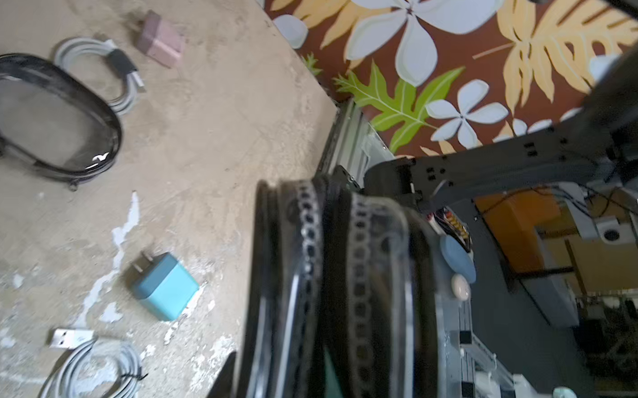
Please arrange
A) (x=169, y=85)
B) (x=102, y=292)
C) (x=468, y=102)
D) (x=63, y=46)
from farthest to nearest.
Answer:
(x=468, y=102) > (x=169, y=85) > (x=63, y=46) > (x=102, y=292)

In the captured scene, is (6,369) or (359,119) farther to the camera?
(359,119)

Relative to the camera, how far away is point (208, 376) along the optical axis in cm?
29.0

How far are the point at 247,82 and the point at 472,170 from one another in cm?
33.3

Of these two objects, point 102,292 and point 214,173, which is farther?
point 214,173

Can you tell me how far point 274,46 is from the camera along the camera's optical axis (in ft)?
1.77

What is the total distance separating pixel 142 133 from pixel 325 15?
0.44m

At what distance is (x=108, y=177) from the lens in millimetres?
271

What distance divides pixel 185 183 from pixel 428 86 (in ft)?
1.71

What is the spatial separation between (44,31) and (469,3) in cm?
59.2

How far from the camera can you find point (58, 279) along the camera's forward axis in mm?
222

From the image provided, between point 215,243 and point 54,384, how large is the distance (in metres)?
0.17

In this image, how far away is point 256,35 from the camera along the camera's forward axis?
0.51 m

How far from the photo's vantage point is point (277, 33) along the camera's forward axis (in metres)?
0.56

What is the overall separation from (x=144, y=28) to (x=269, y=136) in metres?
0.20

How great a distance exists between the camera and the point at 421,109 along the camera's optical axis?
2.224ft

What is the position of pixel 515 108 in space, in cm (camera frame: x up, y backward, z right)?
(16.3, -62.9, 37.6)

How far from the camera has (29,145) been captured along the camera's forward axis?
23.0 centimetres

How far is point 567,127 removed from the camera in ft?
1.19

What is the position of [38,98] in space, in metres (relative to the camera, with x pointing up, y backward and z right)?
(0.083, -0.245, -0.249)

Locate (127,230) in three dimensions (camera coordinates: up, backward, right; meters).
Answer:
(-0.028, -0.271, -0.183)

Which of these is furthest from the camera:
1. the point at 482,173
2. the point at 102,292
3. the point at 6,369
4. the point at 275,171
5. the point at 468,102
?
the point at 468,102
